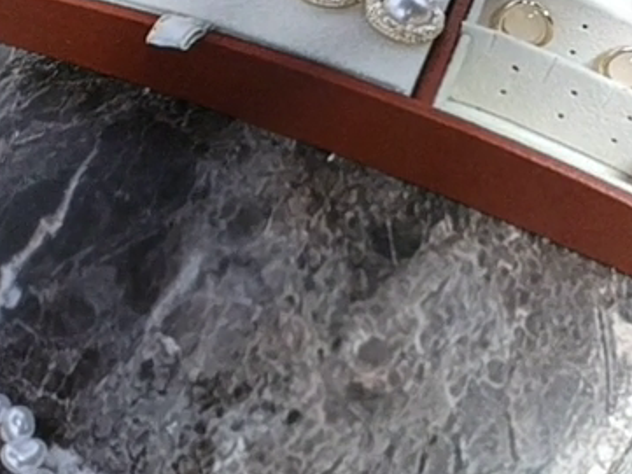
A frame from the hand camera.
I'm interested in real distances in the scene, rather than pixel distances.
The Euclidean distance from point [305, 39] to point [121, 14] measures 38 mm.
Taking depth into account, point [217, 49] and point [442, 439] are 84 mm apart.
From where the picture was taken, point [305, 39] is about 108 mm away.
The z-distance from the camera to point [146, 334] is 110 mm.
